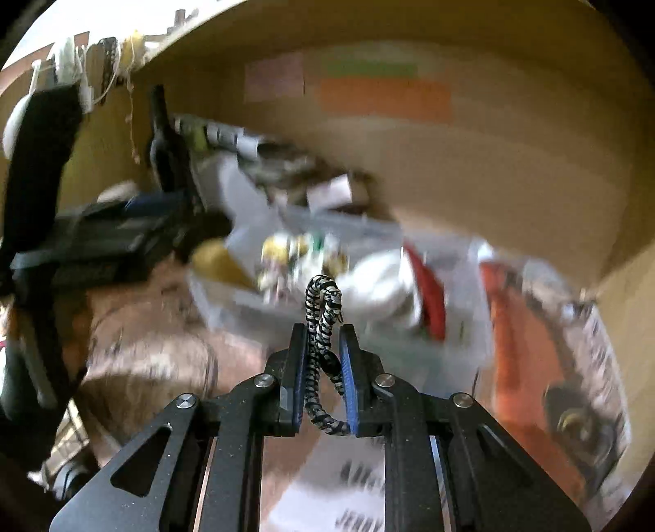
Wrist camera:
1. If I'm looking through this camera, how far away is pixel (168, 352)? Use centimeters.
Approx. 22.0 centimeters
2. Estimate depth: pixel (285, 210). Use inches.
Approx. 12.5 inches
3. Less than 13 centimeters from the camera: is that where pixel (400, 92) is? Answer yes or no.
No
